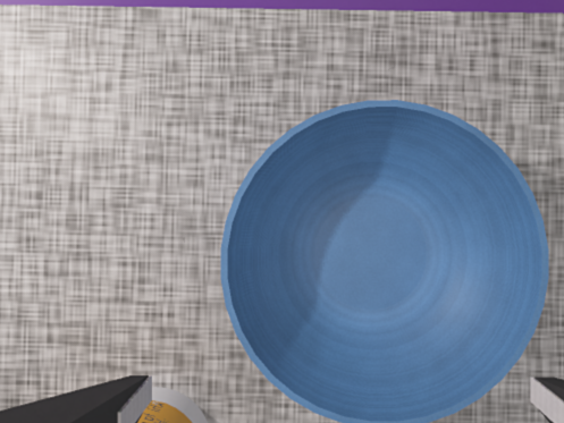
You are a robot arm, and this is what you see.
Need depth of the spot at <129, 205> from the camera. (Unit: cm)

Maybe 23.3 cm.

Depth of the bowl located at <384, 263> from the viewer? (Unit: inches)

Estimated at 8.8 in.

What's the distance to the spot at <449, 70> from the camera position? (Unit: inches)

The camera is 8.8 in from the spot at <449, 70>.

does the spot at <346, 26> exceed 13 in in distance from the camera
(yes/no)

no

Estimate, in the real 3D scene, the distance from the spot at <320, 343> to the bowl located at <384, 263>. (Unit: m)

Roughly 0.053 m in a straight line.

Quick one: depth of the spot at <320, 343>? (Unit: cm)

I'd estimate 21.4 cm.

